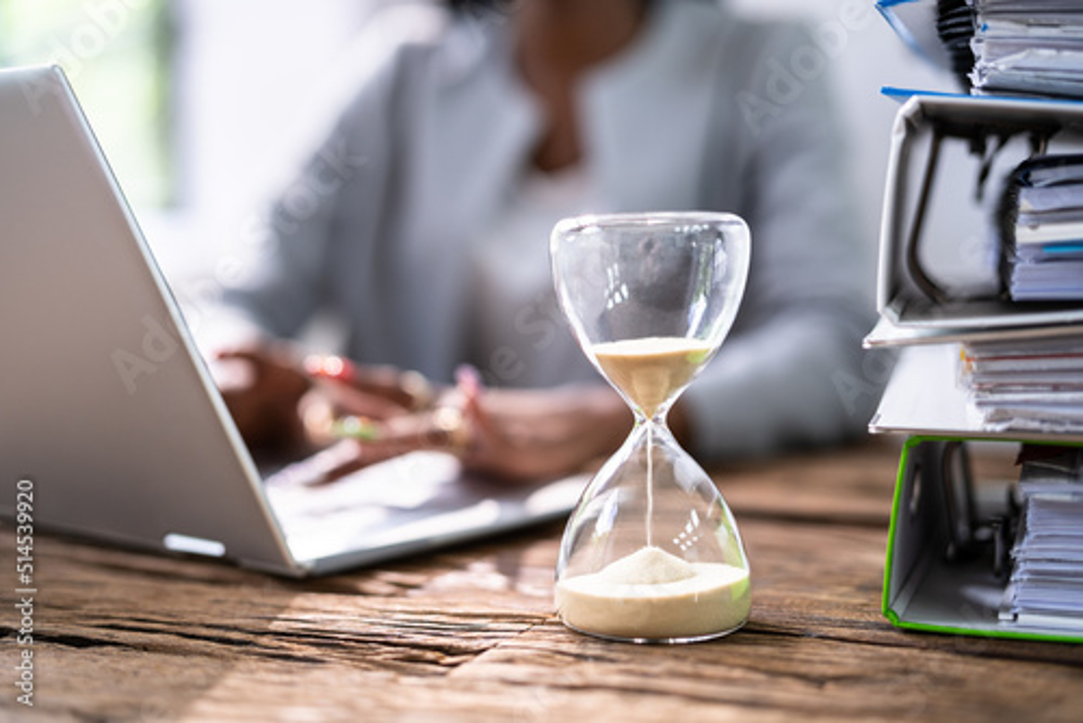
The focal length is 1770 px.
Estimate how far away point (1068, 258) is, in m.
0.605
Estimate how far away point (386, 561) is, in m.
0.728
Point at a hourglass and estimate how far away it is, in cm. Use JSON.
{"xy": [650, 481], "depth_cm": 63.0}
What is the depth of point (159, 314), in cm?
63.0
